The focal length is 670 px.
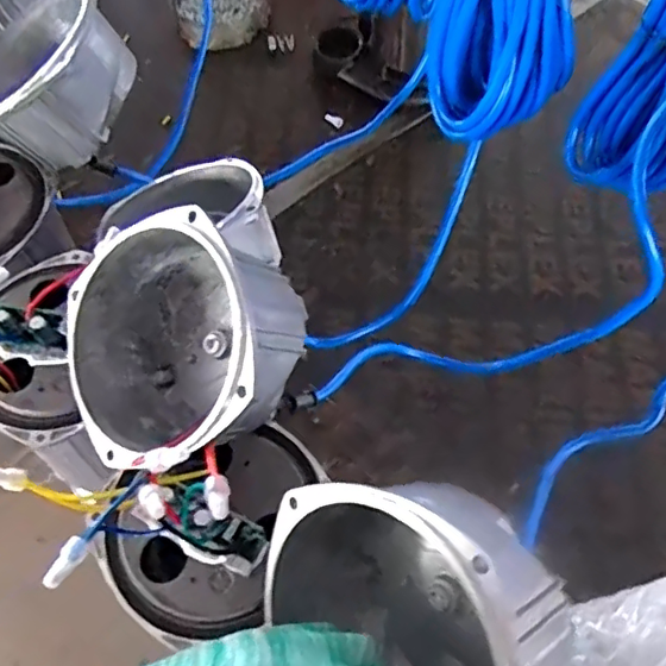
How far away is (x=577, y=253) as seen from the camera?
79.7 centimetres

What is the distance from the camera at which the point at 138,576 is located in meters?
0.37

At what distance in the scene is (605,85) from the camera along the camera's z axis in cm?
42.2

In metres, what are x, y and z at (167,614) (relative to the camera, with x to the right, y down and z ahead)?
(-0.091, 0.154, 0.367)

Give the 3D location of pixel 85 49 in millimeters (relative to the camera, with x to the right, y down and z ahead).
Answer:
(-174, -199, 463)

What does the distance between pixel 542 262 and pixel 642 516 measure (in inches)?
11.92

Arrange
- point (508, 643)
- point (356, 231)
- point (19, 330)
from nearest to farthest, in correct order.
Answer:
point (508, 643)
point (19, 330)
point (356, 231)

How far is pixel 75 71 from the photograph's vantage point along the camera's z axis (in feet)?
1.53

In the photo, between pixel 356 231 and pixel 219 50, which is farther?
pixel 219 50

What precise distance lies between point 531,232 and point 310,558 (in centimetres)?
57.4

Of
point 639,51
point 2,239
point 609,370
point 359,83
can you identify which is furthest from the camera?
point 359,83

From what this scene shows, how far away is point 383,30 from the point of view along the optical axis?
86.1 cm

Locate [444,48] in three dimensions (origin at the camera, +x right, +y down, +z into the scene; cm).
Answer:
(7.3, -18.6, 43.5)

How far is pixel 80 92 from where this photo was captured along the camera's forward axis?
475mm

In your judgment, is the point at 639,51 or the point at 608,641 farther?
the point at 608,641

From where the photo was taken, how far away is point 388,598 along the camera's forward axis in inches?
14.38

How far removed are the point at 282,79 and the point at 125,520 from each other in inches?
27.83

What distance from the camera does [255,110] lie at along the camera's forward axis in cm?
89.3

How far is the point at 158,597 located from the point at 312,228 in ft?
1.63

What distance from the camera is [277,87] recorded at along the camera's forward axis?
0.92 meters

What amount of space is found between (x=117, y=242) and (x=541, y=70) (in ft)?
0.93

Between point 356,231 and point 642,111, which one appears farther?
point 356,231

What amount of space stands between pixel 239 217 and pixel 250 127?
17.83 inches
